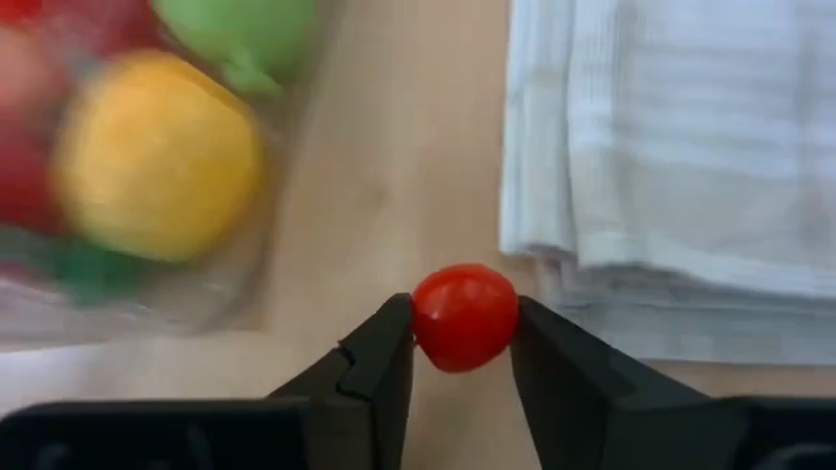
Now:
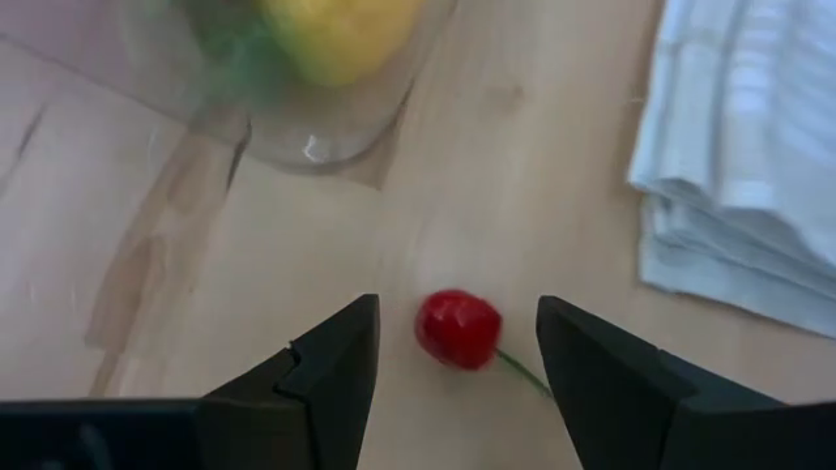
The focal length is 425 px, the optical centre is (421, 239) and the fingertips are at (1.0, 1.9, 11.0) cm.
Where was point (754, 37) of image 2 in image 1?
[585, 61]
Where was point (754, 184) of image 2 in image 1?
[608, 234]
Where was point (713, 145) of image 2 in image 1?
[565, 196]
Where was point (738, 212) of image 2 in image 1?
[602, 269]
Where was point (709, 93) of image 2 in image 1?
[555, 137]
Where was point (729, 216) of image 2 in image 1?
[602, 273]
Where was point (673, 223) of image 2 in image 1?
[564, 285]
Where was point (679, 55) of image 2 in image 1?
[523, 103]
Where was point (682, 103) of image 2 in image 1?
[530, 156]
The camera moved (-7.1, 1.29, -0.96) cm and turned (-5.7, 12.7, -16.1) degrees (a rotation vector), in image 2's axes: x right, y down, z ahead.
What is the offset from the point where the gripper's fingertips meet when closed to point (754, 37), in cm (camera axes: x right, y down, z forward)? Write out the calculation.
In image 1: (585, 61)
Lens distortion: small
Corrected for the turn = (585, 61) rotated by (5.7, -12.7, 16.1) degrees = (536, 63)
Shift in x = 536 − 754 = -218 px
Pixels from centre = 536 − 421 = 115 px
Depth = (focal length × move right − pixels from centre × move ahead) ÷ shift = (425 × (-7.1) − 115 × (-0.96)) ÷ (-218) = (-3017.5 − (-110.4)) ÷ (-218) = -2907.1 ÷ (-218) = 13.3 cm
Right of the camera ≈ 10.6 cm
Down from the camera ≈ -6.4 cm
Offset = (right, down, depth) − fingertips = (10.6, -6.4, 13.3) − (1.0, 1.9, 11.0) = (9.6, -8.3, 2.3) cm
Would the fingertips close on that exact spot? no
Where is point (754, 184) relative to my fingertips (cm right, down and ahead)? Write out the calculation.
In image 1: (608, 234)
Lens distortion: small
Corrected for the turn = (608, 234) rotated by (5.7, -12.7, 16.1) degrees = (505, 230)
Shift in x = 505 − 754 = -249 px
Pixels from centre = 505 − 421 = 84 px
Depth = (focal length × move right − pixels from centre × move ahead) ÷ shift = (425 × (-7.1) − 84 × (-0.96)) ÷ (-249) = (-3017.5 − (-80.64)) ÷ (-249) = -2936.86 ÷ (-249) = 11.8 cm
Right of the camera ≈ 9.4 cm
Down from the camera ≈ -1.5 cm
Offset = (right, down, depth) − fingertips = (9.4, -1.5, 11.8) − (1.0, 1.9, 11.0) = (8.4, -3.4, 0.8) cm
Would the fingertips close on that exact spot? no
